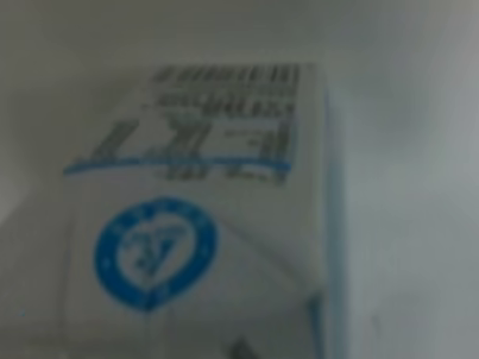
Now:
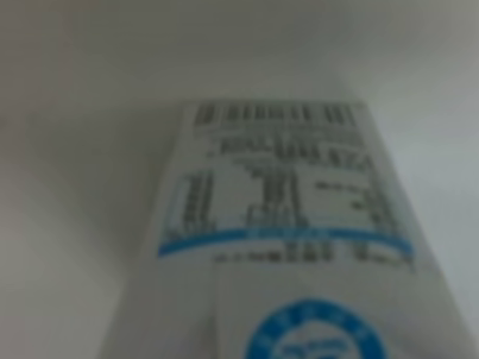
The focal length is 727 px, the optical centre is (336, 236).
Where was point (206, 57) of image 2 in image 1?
[197, 19]
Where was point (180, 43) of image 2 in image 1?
[173, 5]
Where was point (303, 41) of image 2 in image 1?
[289, 4]
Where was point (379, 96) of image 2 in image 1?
[360, 58]
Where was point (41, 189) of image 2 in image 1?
[39, 145]
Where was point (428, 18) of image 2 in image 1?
out of view
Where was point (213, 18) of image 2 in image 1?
out of view
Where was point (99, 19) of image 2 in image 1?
out of view
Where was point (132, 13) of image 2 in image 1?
out of view
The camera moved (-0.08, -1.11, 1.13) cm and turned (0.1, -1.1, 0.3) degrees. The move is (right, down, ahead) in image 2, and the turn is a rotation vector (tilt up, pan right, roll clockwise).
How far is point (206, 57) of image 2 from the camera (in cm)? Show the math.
In image 1: (197, 19)
Lens distortion: small
Without the rotation = (197, 19) rotated by (-0.1, 1.1, -0.3) degrees = (210, 22)
Parallax in y = 22 - 57 = -35 px
Pixels from centre = 22 - 236 = -214 px
Depth = (focal length · move down - pixels from centre · move ahead) / parallax = (727 · (-1.11) - (-214) · 1.13) / (-35) = (-806.97 - (-241.82)) / (-35) = -565.15 / (-35) = 16.1 cm
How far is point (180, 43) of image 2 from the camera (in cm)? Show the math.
In image 1: (173, 5)
Lens distortion: small
Without the rotation = (173, 5) rotated by (-0.1, 1.1, -0.3) degrees = (186, 8)
Parallax in y = 8 - 43 = -35 px
Pixels from centre = 8 - 236 = -228 px
Depth = (focal length · move down - pixels from centre · move ahead) / parallax = (727 · (-1.11) - (-228) · 1.13) / (-35) = (-806.97 - (-257.64)) / (-35) = -549.33 / (-35) = 15.7 cm
